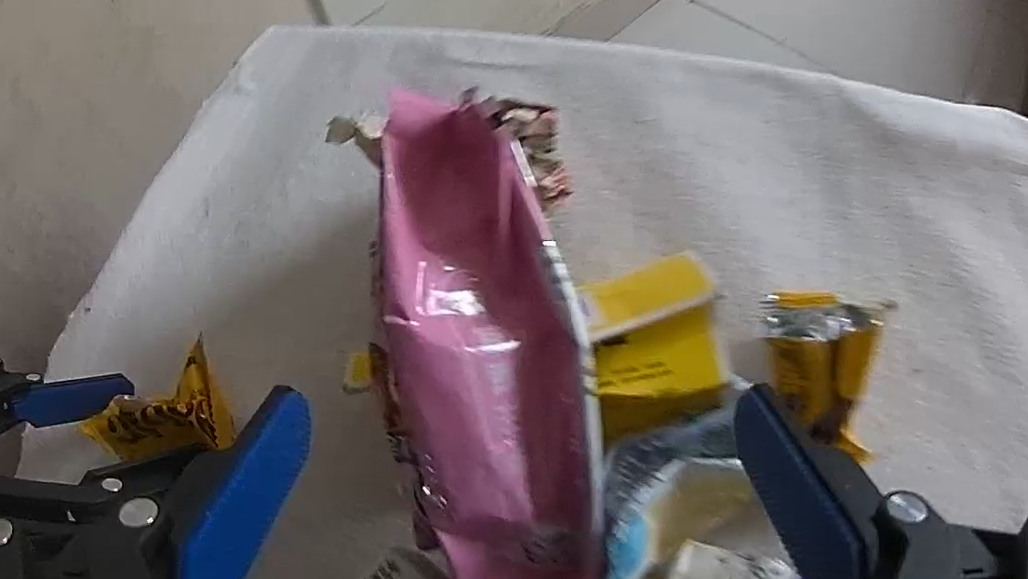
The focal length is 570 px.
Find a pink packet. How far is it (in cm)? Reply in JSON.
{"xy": [482, 325], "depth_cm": 13.2}
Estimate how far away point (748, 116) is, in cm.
25.7
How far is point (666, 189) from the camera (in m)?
0.242
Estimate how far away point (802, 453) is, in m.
0.083
